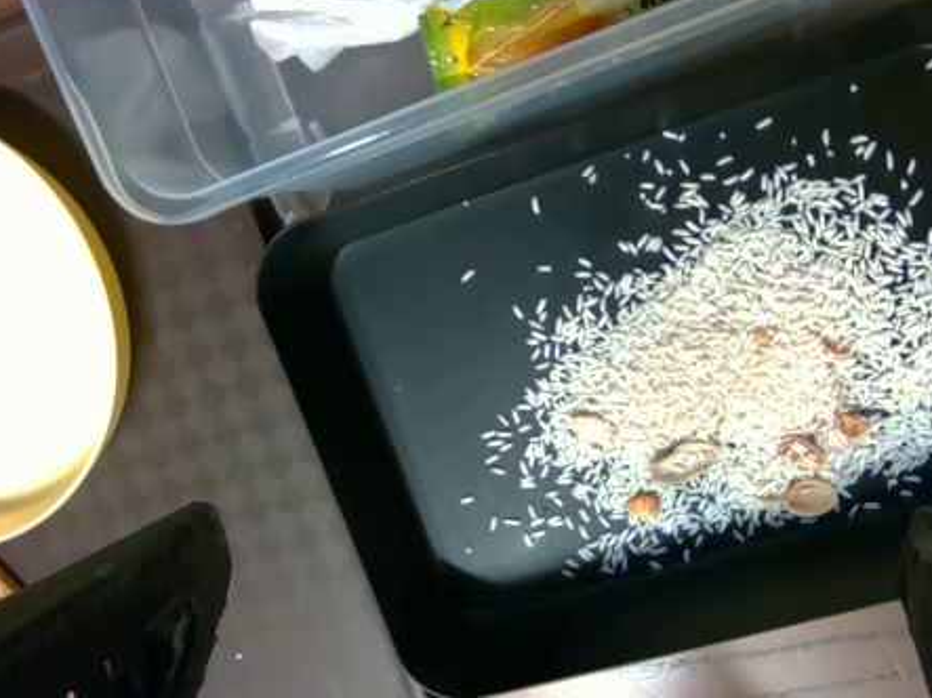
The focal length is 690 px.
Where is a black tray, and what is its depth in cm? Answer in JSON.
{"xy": [499, 631], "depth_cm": 28.4}
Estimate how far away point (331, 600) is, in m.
0.30
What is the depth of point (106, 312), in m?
0.27
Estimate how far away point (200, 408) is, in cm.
28.9
